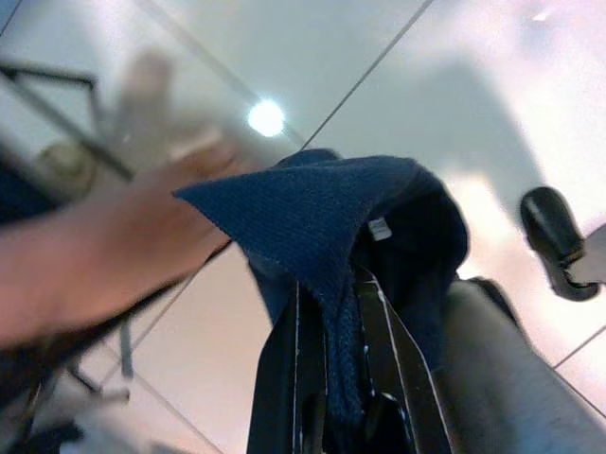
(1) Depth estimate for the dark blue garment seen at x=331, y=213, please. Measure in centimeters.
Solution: Roughly 7.8 cm
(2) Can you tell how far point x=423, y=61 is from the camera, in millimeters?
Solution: Roughly 625 mm
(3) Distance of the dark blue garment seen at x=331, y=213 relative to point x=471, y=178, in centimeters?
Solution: Roughly 62.9 cm
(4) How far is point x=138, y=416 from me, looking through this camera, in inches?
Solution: Roughly 35.5 in
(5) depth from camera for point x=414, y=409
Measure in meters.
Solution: Roughly 0.063 m
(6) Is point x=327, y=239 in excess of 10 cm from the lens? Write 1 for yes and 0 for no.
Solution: 0
